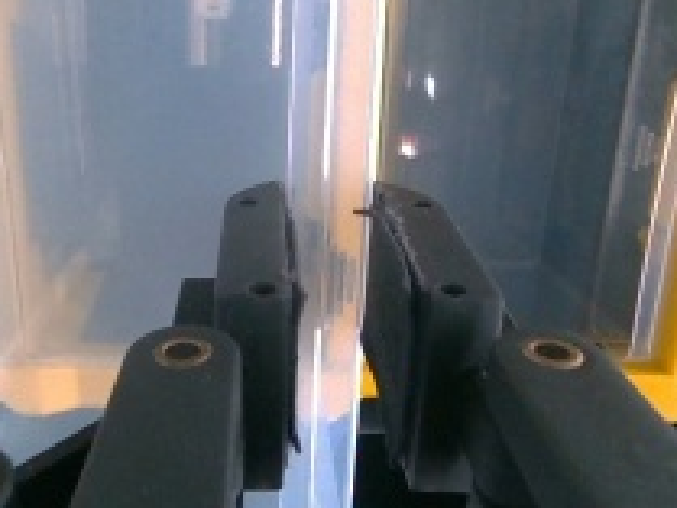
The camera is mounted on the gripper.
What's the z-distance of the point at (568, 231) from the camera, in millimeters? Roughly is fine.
roughly 207 millimeters
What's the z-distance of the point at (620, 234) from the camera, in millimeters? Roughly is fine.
roughly 204 millimeters
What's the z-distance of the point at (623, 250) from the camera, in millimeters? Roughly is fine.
roughly 205 millimeters
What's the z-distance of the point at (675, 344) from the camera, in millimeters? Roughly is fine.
roughly 200 millimeters
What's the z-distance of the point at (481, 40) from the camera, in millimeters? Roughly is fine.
roughly 186 millimeters
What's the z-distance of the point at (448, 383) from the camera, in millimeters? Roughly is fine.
roughly 83 millimeters
